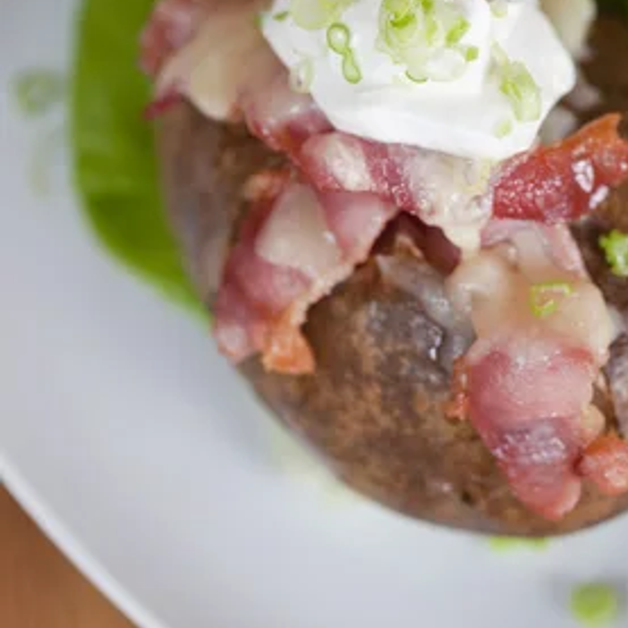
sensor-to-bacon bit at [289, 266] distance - 32 cm
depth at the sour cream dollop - 30 cm
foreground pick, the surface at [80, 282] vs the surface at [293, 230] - the surface at [293, 230]
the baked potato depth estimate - 32 cm
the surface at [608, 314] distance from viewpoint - 31 cm
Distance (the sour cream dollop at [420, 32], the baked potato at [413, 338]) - 4 cm
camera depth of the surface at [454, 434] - 32 cm
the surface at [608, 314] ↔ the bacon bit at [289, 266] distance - 4 cm
